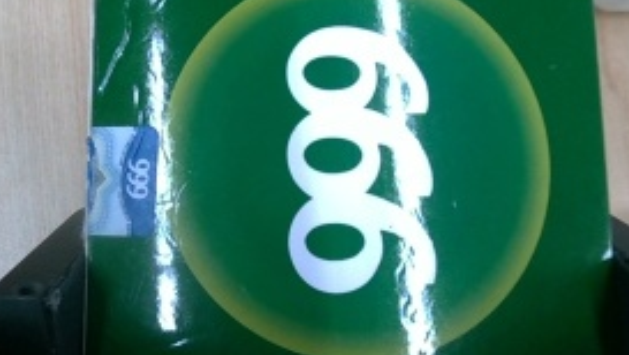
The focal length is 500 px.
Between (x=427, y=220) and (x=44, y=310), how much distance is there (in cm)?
5.4

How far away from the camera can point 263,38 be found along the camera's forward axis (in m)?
0.077

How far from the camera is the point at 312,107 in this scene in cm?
7.7

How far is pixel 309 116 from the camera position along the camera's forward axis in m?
0.076

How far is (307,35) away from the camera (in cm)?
7.8

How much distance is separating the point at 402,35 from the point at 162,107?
3.8cm

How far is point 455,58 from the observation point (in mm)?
79

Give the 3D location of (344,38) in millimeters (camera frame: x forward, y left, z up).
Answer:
(78, -4, 21)

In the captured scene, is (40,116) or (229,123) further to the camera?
(40,116)

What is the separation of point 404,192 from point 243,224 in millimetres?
25

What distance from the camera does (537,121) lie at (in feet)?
0.258

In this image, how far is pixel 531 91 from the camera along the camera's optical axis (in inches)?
3.11

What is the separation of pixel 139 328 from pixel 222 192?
23 mm

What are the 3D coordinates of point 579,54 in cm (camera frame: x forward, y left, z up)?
(8.0, -4.1, 1.9)

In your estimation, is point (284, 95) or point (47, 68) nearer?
point (284, 95)

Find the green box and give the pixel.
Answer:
[342,197]

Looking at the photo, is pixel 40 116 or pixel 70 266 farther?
pixel 40 116

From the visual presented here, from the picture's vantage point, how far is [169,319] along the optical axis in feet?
0.237
